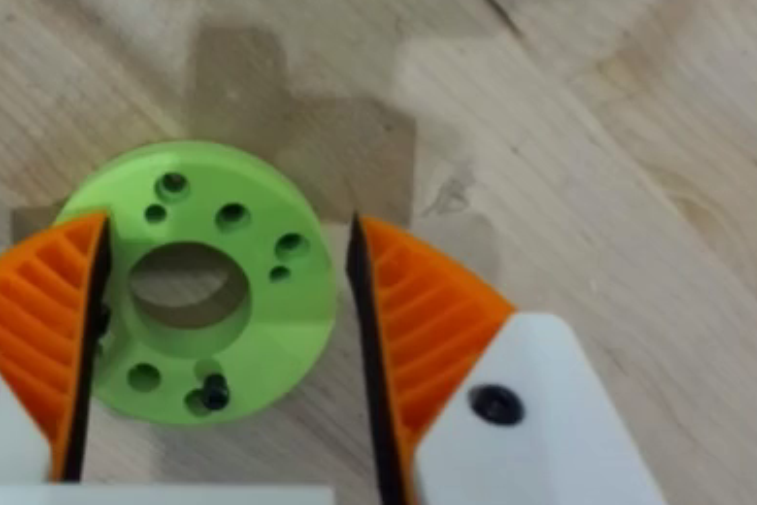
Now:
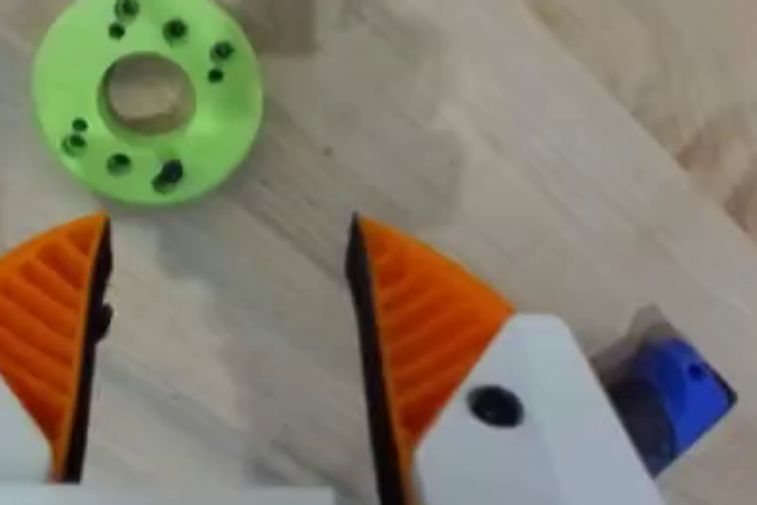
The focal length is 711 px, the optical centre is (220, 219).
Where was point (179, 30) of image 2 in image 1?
[237, 215]
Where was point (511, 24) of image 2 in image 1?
[650, 217]
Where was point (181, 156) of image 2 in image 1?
[226, 369]
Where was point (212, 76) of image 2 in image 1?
[275, 274]
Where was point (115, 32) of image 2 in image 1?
[154, 214]
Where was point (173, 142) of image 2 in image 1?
[218, 353]
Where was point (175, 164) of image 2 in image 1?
[218, 378]
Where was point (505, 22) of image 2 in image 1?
[643, 215]
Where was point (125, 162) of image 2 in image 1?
[152, 374]
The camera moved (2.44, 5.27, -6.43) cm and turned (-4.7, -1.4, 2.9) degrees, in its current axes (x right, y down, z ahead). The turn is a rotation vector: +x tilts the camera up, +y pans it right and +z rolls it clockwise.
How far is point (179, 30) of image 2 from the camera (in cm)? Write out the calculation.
Match in image 1: (237, 215)
Lens distortion: small
Corrected for the turn = (237, 215) rotated by (4.7, 1.4, -2.9) degrees = (253, 155)
Parallax in y = 155 − 30 = 125 px
Pixels from centre = 155 − 219 = -64 px
Depth = (focal length × move down − pixels from centre × move ahead) / parallax = (711 × 5.27 − (-64) × (-6.43)) / 125 = (3746.97 − 411.52) / 125 = 3335.45 / 125 = 26.7 cm
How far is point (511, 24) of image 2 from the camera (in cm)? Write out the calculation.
Match in image 1: (650, 217)
Lens distortion: small
Corrected for the turn = (650, 217) rotated by (4.7, 1.4, -2.9) degrees = (674, 135)
Parallax in x = 674 − 511 = 163 px
Pixels from centre = 674 − 220 = 454 px
Depth = (focal length × move right − pixels from centre × move ahead) / parallax = (711 × 2.44 − 454 × (-6.43)) / 163 = (1734.84 − (-2919.22)) / 163 = 4654.06 / 163 = 28.6 cm
